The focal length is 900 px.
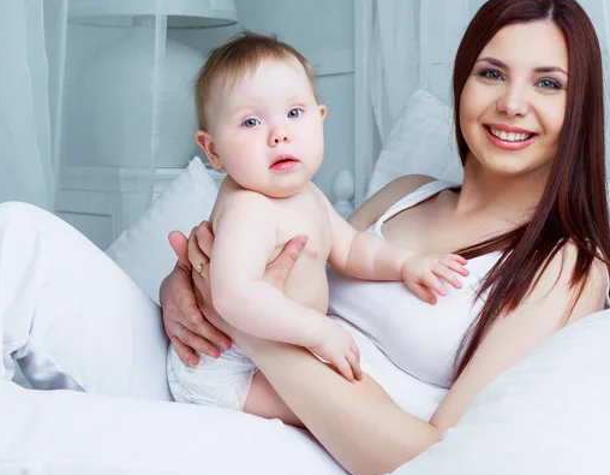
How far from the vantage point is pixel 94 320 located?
1.32m

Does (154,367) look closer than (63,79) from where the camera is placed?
Yes

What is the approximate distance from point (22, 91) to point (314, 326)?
3.52 feet

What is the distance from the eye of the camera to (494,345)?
121 cm

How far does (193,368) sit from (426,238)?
0.46 meters

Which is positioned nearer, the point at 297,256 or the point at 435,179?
the point at 297,256

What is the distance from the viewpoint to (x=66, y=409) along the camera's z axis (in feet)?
3.37

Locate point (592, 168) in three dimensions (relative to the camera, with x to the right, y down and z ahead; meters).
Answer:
(0.45, -0.11, 1.41)

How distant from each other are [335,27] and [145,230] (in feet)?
3.24

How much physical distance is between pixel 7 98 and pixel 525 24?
3.63 feet

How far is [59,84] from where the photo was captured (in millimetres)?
2073

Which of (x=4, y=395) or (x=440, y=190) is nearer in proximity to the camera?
(x=4, y=395)

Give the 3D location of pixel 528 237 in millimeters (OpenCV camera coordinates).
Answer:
(334, 0, 1341)

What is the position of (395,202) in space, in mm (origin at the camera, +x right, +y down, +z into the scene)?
(171, -66, 1698)

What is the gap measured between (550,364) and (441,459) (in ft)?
0.51

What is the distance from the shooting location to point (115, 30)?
88.0 inches

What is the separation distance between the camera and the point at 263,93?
4.09 feet

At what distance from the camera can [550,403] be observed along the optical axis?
0.83 metres

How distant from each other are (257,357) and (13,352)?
0.35m

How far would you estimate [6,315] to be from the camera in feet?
4.12

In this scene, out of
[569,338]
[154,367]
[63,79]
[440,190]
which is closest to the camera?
[569,338]

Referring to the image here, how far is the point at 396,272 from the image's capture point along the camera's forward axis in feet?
4.59

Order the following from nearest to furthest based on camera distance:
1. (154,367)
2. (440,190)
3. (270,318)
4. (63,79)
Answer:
1. (270,318)
2. (154,367)
3. (440,190)
4. (63,79)
